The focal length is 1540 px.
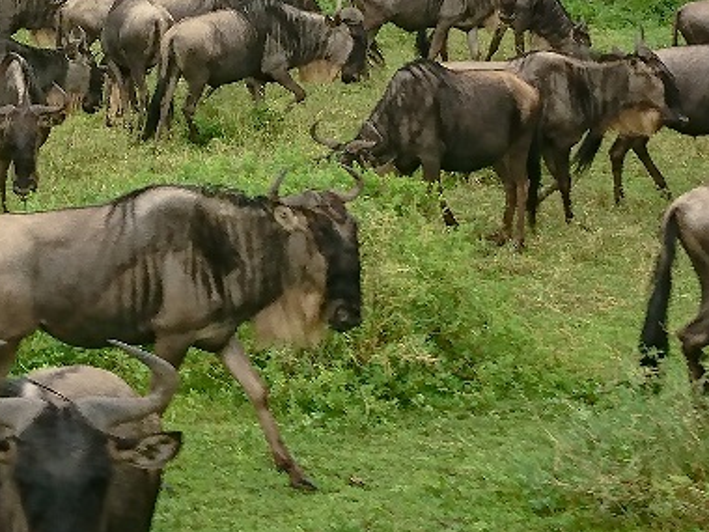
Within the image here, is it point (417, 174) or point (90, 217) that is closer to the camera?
point (90, 217)

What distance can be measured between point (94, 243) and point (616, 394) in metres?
2.69

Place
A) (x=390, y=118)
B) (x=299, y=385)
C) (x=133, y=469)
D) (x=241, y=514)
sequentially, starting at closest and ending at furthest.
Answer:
(x=133, y=469), (x=241, y=514), (x=299, y=385), (x=390, y=118)

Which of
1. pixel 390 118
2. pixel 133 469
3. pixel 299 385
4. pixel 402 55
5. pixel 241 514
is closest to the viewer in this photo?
pixel 133 469

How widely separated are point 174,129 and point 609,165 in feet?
13.9

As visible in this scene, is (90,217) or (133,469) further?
(90,217)

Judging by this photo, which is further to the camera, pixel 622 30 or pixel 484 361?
pixel 622 30

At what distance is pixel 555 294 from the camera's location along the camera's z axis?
405 inches

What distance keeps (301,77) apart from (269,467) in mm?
9892

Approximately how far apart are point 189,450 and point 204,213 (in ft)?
4.28

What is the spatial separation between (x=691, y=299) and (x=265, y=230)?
3.92 m

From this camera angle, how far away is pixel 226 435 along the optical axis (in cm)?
772

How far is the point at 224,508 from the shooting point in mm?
6785

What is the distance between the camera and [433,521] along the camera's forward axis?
21.9 ft

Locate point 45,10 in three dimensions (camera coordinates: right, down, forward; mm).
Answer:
(-4342, -3610, 21380)

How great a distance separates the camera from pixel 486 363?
8546 mm

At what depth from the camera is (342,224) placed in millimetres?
7334

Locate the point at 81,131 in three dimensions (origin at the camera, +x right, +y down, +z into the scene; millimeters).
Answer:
(-2792, -1378, 15563)

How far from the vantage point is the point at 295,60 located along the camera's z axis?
16258 mm

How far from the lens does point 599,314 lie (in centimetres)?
991

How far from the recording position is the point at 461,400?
8237 millimetres

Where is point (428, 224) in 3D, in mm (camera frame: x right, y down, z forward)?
(452, -255, 9653)

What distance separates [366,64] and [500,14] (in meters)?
2.47
